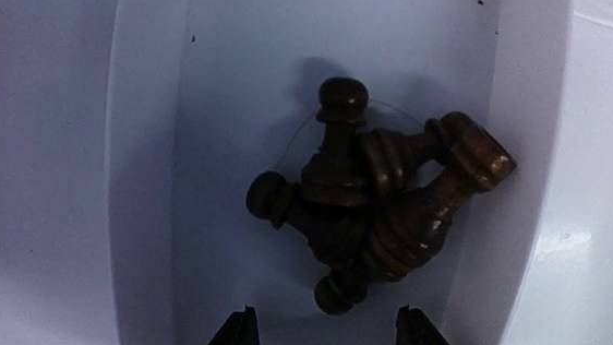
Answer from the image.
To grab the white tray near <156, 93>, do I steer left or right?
left
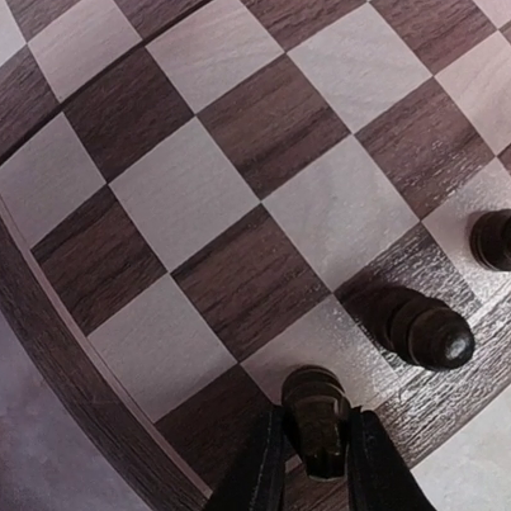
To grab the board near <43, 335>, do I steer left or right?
left
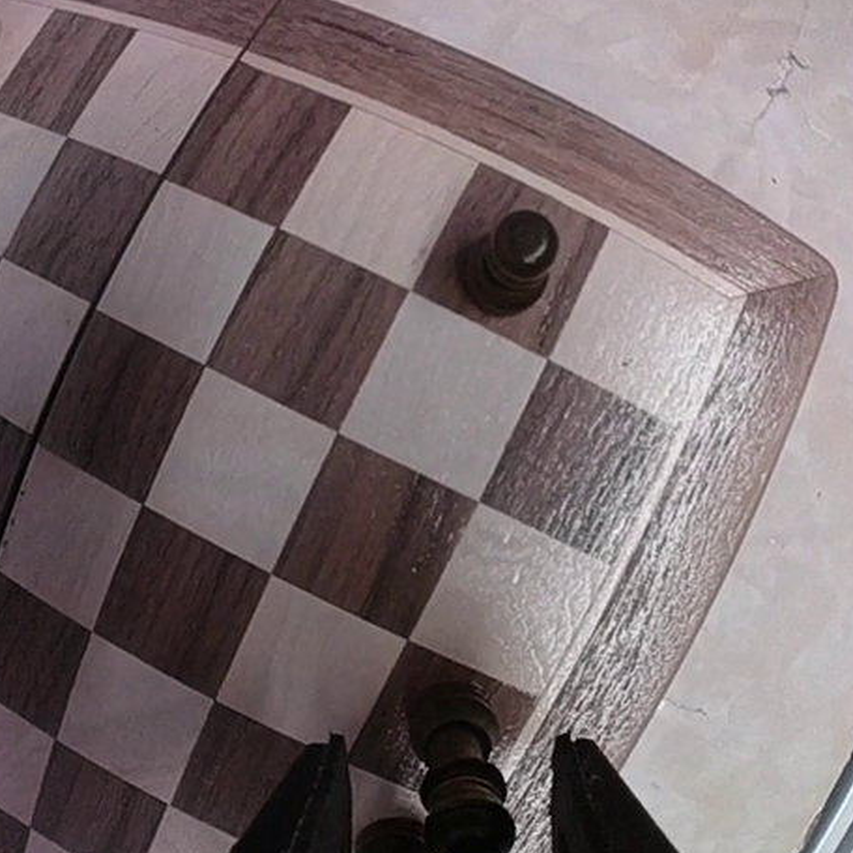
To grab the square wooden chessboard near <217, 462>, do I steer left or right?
left
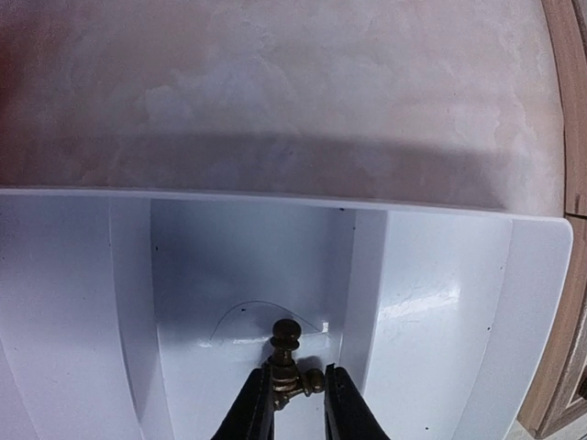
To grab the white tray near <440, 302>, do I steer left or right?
right
